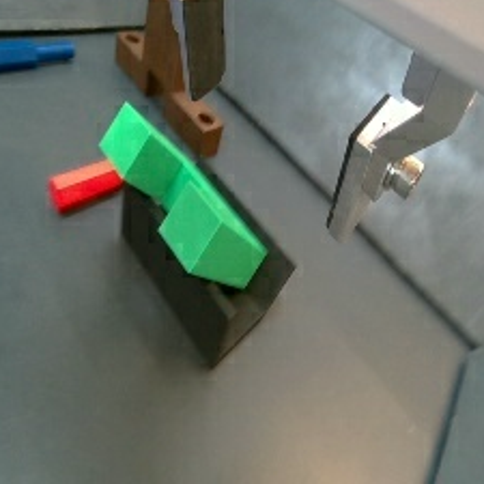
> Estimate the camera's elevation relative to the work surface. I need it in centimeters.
It's 21.6 cm up.
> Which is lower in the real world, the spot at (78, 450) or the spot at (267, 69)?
The spot at (78, 450) is lower.
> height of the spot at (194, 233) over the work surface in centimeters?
It's 8.2 cm up.
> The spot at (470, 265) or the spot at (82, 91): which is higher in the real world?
It's the spot at (470, 265).
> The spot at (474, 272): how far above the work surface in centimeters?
It's 3.8 cm up.
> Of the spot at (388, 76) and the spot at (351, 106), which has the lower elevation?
It's the spot at (351, 106).
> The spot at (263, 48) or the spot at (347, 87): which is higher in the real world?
It's the spot at (347, 87).
